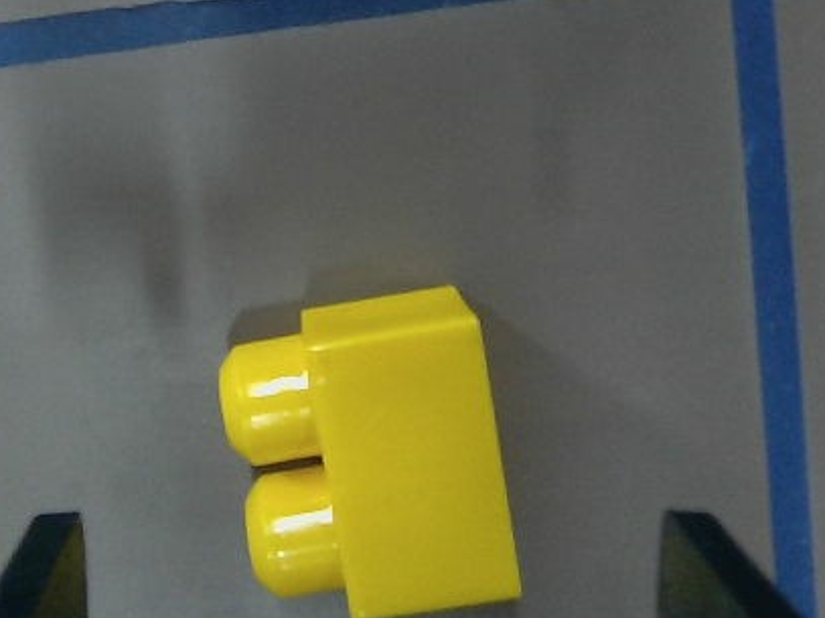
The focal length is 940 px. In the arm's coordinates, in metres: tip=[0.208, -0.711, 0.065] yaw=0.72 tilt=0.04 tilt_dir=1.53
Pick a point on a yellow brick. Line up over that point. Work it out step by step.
Yellow brick: at (414, 450)
Where the gripper would land: (360, 450)
Gap right in the image ≈ 0.011 m
Gap up in the image ≈ 0.000 m
Image right, in the arm's axes = (cos(yaw), sin(yaw)) = (cos(0.72), sin(0.72)) = (0.752, 0.659)
Image up, in the arm's axes = (-sin(yaw), cos(yaw)) = (-0.659, 0.752)
Move = gap right * image right + gap up * image up = 0.011 * (0.752, 0.659) + 0.000 * (-0.659, 0.752) = (0.008, 0.007) m
New position = tip + move = (0.208, -0.711) + (0.008, 0.007) = (0.216, -0.704) m
Distance to move = sqrt(0.008^2 + 0.007^2) = 0.011 m
Lined up to begin with (within 0.02 m)? 0.011 < 0.02, so yes
